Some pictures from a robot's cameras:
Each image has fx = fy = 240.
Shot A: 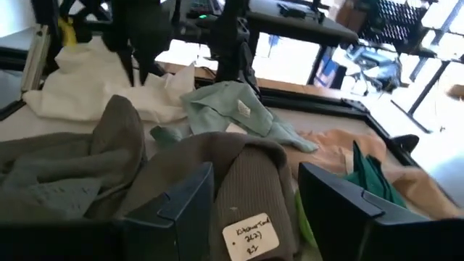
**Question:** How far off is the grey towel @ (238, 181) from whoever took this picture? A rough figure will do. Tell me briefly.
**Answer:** Maybe 0.26 metres.

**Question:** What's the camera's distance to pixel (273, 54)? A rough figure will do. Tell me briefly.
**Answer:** It's roughly 3.21 metres from the lens.

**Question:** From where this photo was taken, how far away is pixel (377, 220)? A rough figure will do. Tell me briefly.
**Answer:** Close to 0.06 metres.

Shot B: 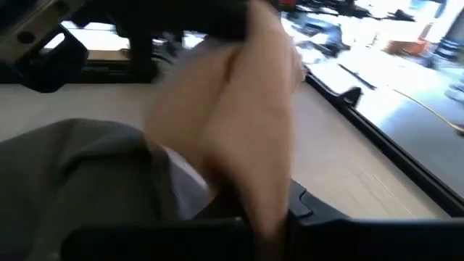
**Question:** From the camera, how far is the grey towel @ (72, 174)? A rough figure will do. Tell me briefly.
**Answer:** It's about 0.18 metres away.

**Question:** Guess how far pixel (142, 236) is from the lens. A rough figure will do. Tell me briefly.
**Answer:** I'd estimate 0.04 metres.

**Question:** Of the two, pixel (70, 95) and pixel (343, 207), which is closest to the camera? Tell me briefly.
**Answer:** pixel (343, 207)

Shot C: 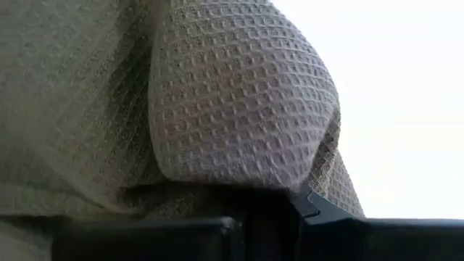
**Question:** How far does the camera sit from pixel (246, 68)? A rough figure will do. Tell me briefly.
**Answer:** Approximately 0.08 metres.

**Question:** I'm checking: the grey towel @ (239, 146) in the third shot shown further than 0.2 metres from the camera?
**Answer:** No

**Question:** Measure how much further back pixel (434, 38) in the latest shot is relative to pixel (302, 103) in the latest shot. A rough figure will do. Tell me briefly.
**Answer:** About 0.09 metres.

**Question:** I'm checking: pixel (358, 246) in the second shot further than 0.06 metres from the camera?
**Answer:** No

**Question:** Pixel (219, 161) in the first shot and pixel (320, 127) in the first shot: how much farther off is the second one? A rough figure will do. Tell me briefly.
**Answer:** 0.27 metres.

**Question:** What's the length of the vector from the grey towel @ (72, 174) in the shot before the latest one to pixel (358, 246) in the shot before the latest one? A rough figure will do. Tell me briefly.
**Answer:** Just about 0.20 metres.

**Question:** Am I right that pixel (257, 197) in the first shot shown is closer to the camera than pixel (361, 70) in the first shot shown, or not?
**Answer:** Yes

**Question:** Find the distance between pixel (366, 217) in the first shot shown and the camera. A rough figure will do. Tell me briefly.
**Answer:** 0.06 metres or so.

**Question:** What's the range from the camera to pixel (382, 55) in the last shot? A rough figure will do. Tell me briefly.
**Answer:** I'd say 0.16 metres.

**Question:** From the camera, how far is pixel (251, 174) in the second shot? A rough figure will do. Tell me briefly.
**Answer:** Estimated at 0.07 metres.

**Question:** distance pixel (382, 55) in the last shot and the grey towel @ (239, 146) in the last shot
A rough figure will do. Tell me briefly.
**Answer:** I get 0.14 metres.

